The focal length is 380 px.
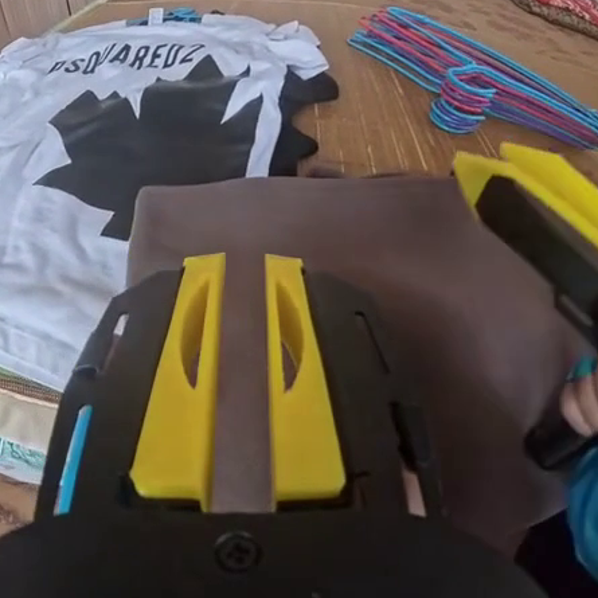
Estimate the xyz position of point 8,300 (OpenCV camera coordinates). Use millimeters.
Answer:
(-220, 7, 237)

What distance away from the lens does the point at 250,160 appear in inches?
13.96

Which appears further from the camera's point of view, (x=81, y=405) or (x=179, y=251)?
(x=179, y=251)

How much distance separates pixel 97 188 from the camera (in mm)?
326

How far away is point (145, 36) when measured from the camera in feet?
1.67

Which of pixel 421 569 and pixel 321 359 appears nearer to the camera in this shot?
pixel 421 569

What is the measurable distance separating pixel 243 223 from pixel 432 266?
0.472ft

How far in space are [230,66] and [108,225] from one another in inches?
11.51

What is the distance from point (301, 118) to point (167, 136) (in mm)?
171

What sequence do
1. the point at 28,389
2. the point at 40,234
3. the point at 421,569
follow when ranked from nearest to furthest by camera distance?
the point at 421,569 < the point at 28,389 < the point at 40,234

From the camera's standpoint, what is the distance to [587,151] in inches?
20.79

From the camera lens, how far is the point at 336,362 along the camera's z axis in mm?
88

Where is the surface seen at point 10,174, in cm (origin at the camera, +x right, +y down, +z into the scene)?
(-29.4, -12.2, 30.2)

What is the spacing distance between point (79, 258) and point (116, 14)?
0.83 meters

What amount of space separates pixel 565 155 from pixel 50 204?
0.71 meters

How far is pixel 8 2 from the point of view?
40.84 inches

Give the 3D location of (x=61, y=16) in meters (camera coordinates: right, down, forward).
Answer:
(-1.037, -1.239, 1.164)

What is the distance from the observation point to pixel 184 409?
75 millimetres

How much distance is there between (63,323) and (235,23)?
593 millimetres

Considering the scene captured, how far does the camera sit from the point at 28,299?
9.64 inches

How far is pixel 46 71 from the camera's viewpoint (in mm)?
461

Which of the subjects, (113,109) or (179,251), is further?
(113,109)

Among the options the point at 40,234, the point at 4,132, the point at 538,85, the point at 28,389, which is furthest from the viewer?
the point at 538,85
